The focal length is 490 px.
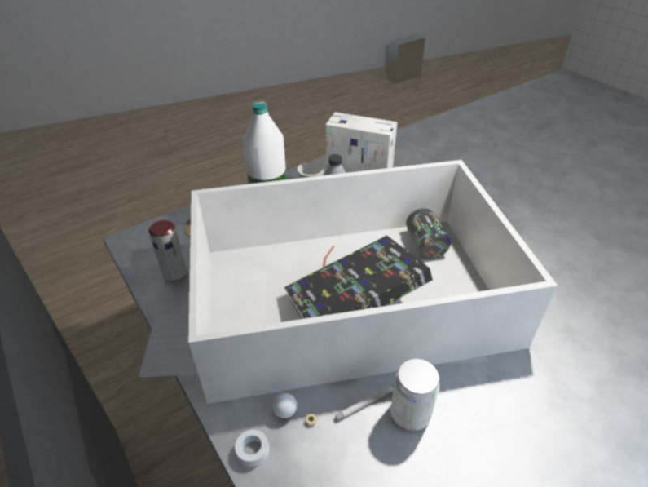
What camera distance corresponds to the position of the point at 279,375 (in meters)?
0.83

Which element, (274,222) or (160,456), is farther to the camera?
(160,456)

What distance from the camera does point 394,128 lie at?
3.649 ft

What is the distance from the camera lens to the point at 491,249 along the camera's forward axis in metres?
1.00

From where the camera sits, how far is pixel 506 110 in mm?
1668

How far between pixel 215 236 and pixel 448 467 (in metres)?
0.66

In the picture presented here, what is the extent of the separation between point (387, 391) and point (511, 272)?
32.9 cm

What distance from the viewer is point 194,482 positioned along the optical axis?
148.7 cm

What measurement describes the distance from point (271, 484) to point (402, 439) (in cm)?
21.8

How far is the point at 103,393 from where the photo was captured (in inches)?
67.64

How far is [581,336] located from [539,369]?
12.9cm

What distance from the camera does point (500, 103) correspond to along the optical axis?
1.71 metres

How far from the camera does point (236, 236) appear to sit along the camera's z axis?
111.5 centimetres

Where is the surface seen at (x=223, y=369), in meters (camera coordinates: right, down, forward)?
(-0.162, 0.204, 0.792)

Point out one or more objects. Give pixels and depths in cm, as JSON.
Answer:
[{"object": "book", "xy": [359, 281], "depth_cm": 94.4}, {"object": "pen", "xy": [363, 403], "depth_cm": 83.2}, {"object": "can", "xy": [168, 250], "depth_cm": 100.5}]

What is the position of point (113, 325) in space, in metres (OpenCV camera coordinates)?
(-0.835, 0.324, 1.949)

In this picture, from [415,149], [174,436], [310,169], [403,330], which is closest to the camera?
[403,330]

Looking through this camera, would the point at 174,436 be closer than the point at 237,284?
No
